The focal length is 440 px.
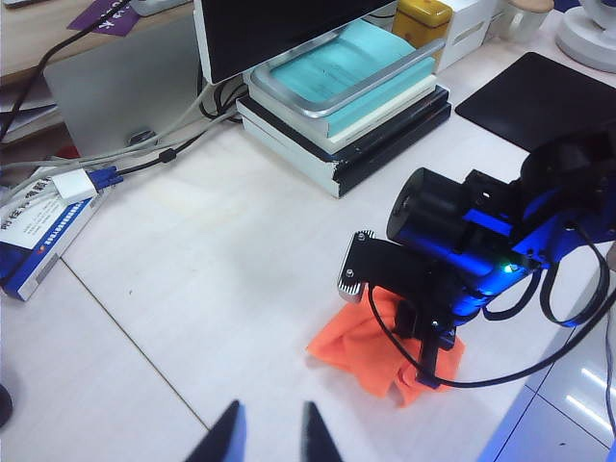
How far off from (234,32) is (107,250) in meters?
0.30

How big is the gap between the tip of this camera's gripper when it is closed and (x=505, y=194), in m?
0.28

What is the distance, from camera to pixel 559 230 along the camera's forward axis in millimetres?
274

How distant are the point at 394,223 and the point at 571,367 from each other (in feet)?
4.12

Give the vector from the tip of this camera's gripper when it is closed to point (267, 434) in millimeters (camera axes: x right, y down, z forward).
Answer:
(-38, 158, 330)

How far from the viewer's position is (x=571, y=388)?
1.26 meters

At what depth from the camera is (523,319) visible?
1.726 ft

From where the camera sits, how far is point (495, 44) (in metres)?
0.95

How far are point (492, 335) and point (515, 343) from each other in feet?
0.09

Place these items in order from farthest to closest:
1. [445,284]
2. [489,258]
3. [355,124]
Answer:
1. [355,124]
2. [445,284]
3. [489,258]

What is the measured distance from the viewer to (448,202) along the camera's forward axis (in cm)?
31.2

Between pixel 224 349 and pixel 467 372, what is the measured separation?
10.45 inches

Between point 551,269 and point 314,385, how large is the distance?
0.26 m

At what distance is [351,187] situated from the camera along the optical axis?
2.093ft

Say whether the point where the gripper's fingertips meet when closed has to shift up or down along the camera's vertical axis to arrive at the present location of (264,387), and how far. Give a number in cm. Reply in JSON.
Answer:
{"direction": "down", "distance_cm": 12.3}

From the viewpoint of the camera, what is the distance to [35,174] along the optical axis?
1.874 ft

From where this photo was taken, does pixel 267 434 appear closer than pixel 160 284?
Yes

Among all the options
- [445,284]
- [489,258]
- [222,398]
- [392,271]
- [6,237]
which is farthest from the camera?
[6,237]

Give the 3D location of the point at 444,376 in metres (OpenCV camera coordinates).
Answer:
(0.131, 0.148, 0.449)

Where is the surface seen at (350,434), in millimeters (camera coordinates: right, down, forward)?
(34, 199, 430)

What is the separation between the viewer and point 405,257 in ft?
1.33

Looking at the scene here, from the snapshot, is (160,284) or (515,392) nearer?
(515,392)

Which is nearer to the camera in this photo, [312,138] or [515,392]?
[515,392]

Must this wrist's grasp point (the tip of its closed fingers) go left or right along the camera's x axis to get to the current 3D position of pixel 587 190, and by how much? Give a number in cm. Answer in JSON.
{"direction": "right", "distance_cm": 16.8}

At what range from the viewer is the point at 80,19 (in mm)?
632

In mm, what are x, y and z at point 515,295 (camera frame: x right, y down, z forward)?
(247, 79, 544)

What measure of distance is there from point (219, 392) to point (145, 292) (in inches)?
6.03
